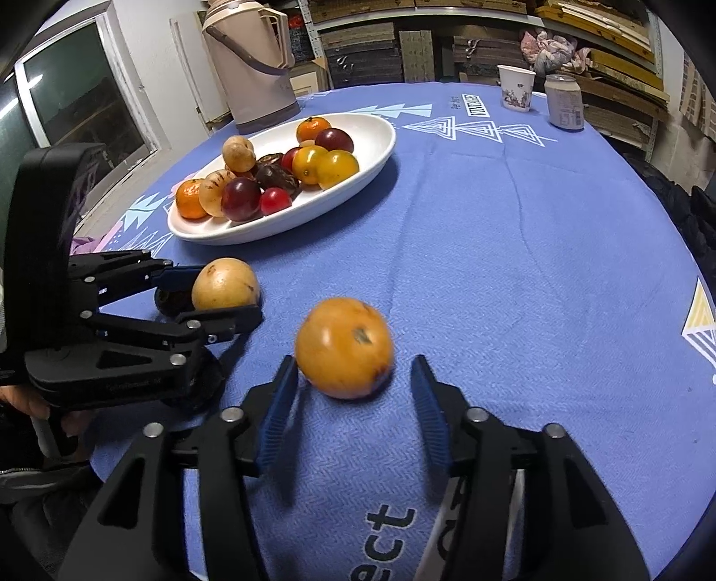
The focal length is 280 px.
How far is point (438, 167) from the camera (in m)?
0.243
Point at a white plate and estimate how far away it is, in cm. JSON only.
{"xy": [374, 136], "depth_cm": 27.0}
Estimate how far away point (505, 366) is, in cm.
11.8
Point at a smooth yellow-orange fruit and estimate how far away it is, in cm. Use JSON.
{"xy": [344, 343], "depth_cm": 10.7}
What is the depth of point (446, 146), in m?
0.272
